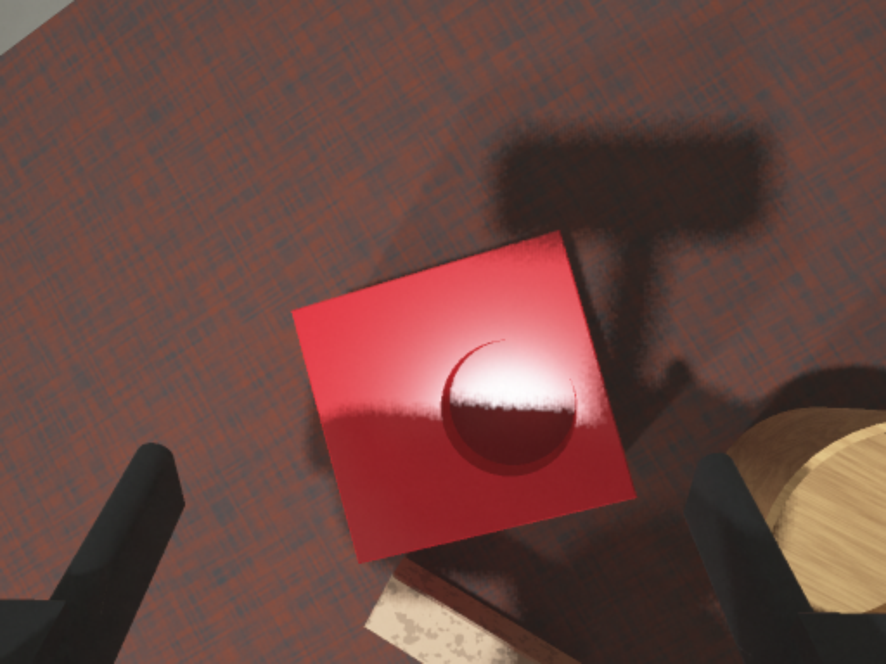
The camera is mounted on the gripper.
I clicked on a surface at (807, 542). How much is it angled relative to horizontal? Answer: 0 degrees.
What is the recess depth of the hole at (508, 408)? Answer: 0.017 metres.
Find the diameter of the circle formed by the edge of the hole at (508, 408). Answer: 0.037 metres.
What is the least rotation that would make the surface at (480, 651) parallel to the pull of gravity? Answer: 90 degrees.
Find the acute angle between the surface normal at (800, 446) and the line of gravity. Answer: 88 degrees.
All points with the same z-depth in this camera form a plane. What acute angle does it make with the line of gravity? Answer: 81 degrees.
